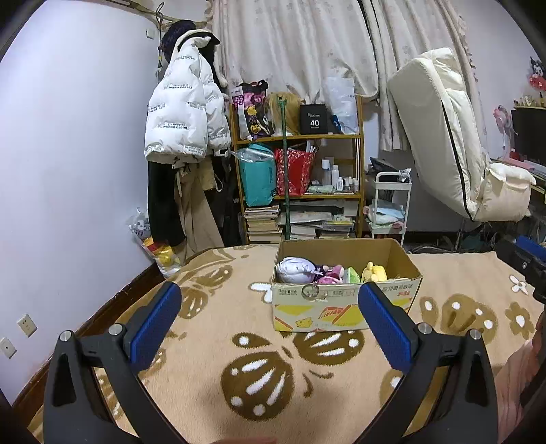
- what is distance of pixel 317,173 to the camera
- 1200 millimeters.
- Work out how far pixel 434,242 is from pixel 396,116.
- 969 millimeters.
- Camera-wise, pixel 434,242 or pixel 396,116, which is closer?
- Pixel 396,116.
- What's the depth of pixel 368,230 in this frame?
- 1121 millimeters.
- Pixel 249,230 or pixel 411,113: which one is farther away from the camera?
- Pixel 249,230.
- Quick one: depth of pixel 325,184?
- 1176 millimeters.
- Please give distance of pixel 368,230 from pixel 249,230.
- 698 millimeters.
